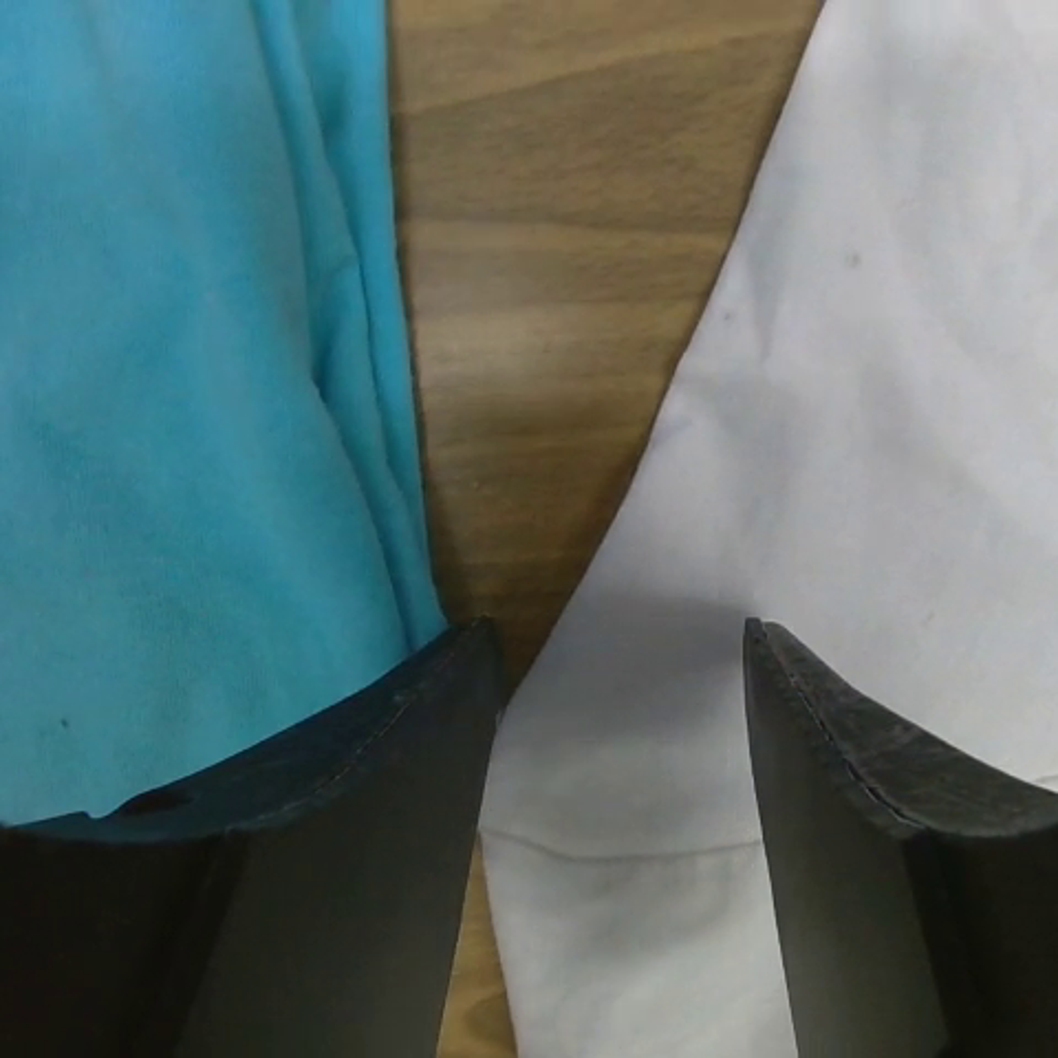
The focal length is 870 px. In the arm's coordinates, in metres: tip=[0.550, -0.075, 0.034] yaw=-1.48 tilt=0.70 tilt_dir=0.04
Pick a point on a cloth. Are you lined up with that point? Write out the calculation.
Cloth: at (186, 549)
Spot straight below the gripper: (620, 621)
Gap right in the picture ≈ -0.066 m
Gap up in the picture ≈ 0.018 m
Picture right, in the arm's axes = (cos(yaw), sin(yaw)) = (cos(-1.48), sin(-1.48)) = (0.091, -0.996)
Picture up, in the arm's axes = (-sin(yaw), cos(yaw)) = (0.996, 0.091)
Move = gap right · picture right + gap up · picture up = -0.066 · (0.091, -0.996) + 0.018 · (0.996, 0.091) = (0.012, 0.067) m
Target = tip + move = (0.550, -0.075) + (0.012, 0.067) = (0.562, -0.008) m
Length of the move = √(0.012² + 0.067²) = 0.068 m
Lined up (within 0.02 m)? 0.068 ≥ 0.02, so no
